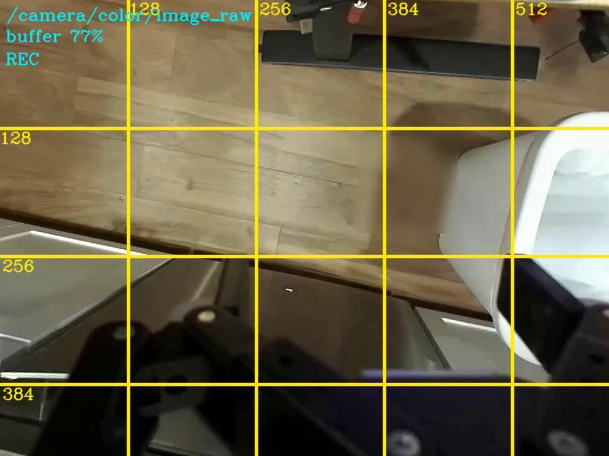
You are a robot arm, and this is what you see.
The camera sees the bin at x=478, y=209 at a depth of 3 ft.
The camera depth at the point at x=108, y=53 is 4 ft.
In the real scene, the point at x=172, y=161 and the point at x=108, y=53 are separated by 1 ft, point to point.
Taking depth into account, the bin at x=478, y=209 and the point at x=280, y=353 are 3 ft apart.
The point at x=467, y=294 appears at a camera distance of 4 ft.
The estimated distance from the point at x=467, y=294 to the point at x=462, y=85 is 2 ft.
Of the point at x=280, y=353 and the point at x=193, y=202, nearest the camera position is the point at x=280, y=353.
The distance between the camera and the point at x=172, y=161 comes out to 4 ft.
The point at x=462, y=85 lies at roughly 4 ft from the camera.
